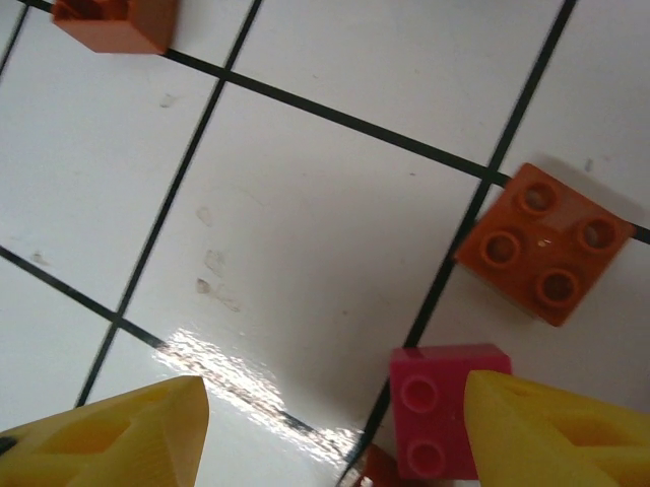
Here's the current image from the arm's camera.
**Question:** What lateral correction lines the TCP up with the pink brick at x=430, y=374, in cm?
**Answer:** right by 2.6 cm

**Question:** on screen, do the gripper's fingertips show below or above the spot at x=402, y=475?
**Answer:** above

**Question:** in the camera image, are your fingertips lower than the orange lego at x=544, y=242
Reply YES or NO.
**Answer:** YES

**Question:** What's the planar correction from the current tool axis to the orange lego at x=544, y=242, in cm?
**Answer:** right by 5.5 cm; up by 2.7 cm

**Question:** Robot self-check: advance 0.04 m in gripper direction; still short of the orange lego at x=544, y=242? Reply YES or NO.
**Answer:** NO

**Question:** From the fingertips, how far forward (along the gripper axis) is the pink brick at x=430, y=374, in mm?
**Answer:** 11 mm

